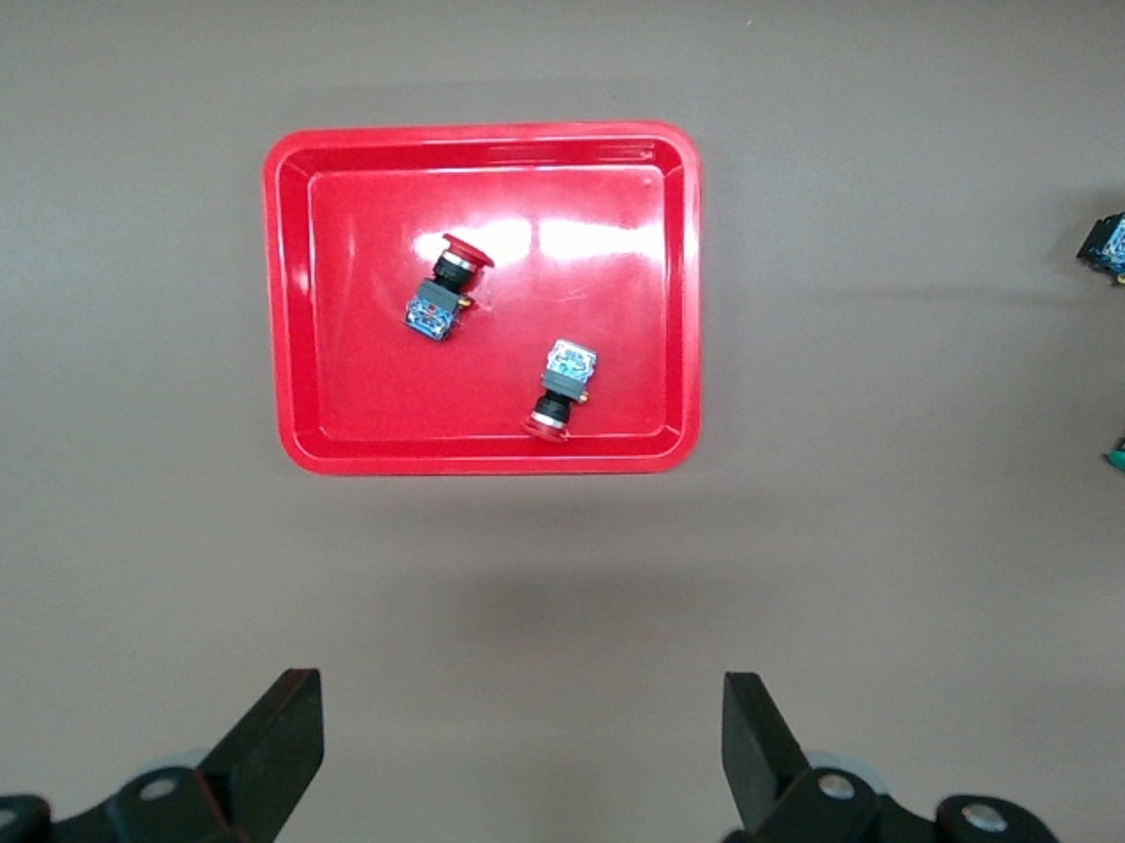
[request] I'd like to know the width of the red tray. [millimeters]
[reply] 331
